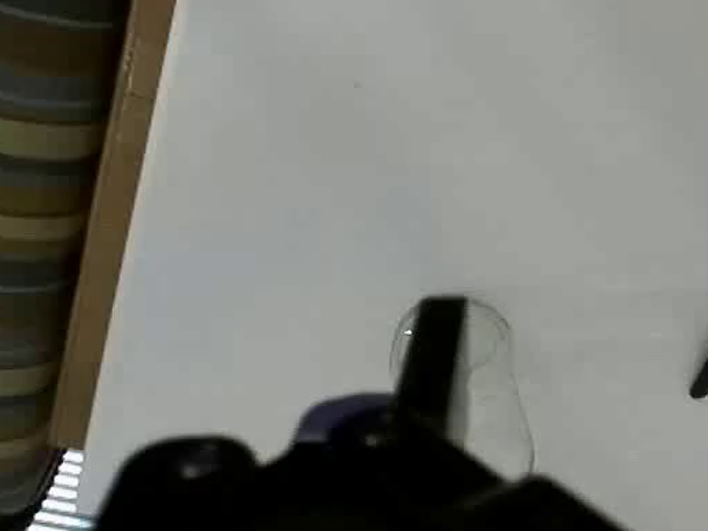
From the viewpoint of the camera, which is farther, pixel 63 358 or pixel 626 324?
pixel 63 358

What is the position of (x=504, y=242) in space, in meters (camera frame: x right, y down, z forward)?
(0.100, -0.015, 0.672)

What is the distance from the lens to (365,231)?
0.672m

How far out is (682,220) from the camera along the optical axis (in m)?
0.658

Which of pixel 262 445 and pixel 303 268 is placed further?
pixel 262 445

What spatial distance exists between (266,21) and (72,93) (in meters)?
0.157

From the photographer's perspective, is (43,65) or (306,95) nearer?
(306,95)

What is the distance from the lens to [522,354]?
72.5 centimetres

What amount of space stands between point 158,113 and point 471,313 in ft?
0.775

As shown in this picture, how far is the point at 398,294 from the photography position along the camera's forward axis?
69.8 centimetres

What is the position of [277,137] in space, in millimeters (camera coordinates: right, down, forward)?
(-45, -78, 637)

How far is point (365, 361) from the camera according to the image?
0.731m

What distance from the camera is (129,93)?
0.648 meters

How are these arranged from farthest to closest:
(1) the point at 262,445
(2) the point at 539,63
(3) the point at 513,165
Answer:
(1) the point at 262,445 → (3) the point at 513,165 → (2) the point at 539,63

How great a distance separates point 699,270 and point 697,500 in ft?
0.782

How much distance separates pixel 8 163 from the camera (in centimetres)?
70.5

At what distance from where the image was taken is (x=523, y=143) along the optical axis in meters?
0.632

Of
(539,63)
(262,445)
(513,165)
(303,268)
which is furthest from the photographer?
(262,445)

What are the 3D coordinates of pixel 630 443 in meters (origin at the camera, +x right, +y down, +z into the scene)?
(0.216, 0.142, 0.774)

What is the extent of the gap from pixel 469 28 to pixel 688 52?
0.136 m

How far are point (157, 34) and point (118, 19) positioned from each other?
6.0 cm

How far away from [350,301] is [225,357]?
9.8 centimetres

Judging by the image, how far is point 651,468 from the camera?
0.791m
